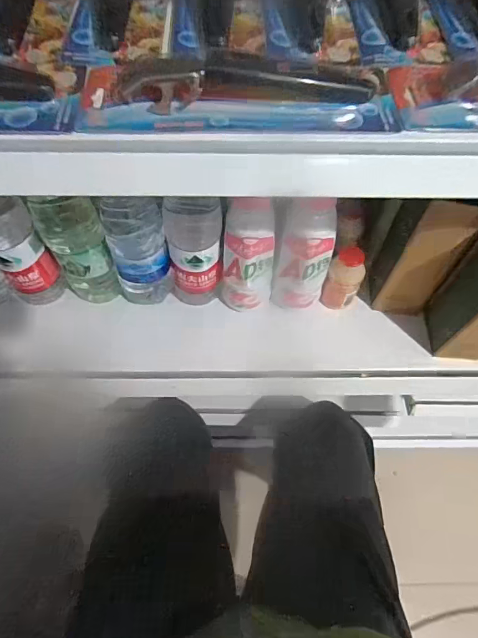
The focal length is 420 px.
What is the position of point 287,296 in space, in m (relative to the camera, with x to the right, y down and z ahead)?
(0.061, -0.028, 0.530)

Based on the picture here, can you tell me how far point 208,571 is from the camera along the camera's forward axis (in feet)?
1.923

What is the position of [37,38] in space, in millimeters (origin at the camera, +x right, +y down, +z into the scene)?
(-151, -210, 316)

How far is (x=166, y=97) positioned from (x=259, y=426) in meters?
0.517

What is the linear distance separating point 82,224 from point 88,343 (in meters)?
0.198

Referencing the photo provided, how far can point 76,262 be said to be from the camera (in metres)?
0.482

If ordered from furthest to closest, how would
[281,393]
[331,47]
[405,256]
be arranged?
[281,393], [405,256], [331,47]

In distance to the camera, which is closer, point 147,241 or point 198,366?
point 147,241

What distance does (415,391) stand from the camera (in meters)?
0.774

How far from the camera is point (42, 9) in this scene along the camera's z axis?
1.099 ft

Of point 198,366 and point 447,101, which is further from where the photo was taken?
point 198,366

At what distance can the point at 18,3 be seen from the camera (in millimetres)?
335

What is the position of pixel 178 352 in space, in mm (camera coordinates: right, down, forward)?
(-90, 49, 626)

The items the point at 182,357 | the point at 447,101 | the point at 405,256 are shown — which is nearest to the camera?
the point at 447,101

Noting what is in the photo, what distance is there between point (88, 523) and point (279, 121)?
51.0cm

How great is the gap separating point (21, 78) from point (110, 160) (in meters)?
0.110

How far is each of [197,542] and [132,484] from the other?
4.90 inches

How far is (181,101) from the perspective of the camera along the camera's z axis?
0.914ft

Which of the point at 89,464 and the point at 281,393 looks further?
the point at 281,393

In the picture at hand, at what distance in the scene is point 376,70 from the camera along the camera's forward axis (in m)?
0.312

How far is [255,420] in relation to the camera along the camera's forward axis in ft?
2.255

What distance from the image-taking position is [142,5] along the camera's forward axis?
1.107 feet

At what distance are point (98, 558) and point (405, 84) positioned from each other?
0.591 meters
